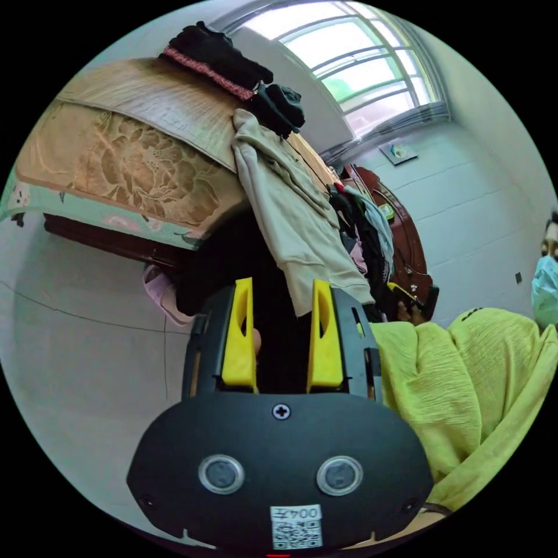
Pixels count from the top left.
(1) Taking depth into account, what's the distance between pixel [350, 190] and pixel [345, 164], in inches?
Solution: The distance is about 81.4 in.
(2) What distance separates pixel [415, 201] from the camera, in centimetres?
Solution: Roughly 162.1 cm.
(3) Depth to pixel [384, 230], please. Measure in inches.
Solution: Pixel [384, 230] sits about 42.2 in away.
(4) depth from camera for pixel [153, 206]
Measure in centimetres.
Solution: Roughly 28.0 cm.
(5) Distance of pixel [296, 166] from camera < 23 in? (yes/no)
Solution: No
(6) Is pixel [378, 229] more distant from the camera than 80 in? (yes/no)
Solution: No
